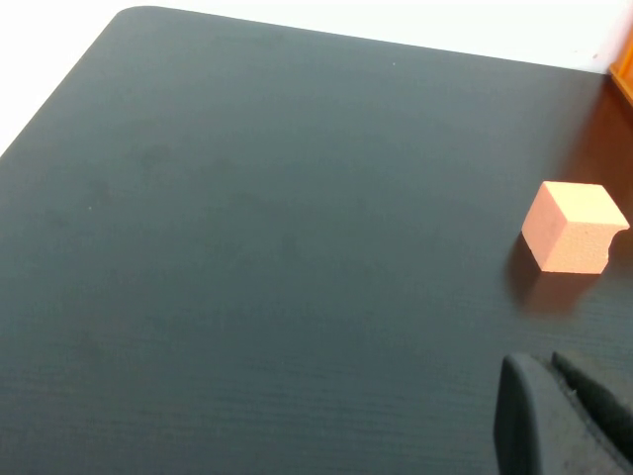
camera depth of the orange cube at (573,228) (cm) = 31.8
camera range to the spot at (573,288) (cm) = 32.9
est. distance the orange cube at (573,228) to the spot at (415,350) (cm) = 11.3
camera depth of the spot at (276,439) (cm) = 23.7
